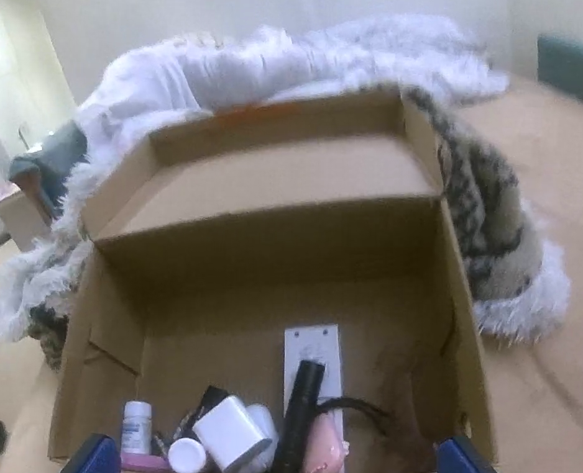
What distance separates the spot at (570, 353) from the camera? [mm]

271 millimetres

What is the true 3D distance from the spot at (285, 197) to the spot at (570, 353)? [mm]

288 millimetres

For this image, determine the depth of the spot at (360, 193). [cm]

26.8 centimetres

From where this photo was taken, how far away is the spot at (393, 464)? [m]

0.230 metres

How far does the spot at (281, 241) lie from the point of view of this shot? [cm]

29.9 centimetres

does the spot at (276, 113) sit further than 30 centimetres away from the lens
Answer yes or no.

yes

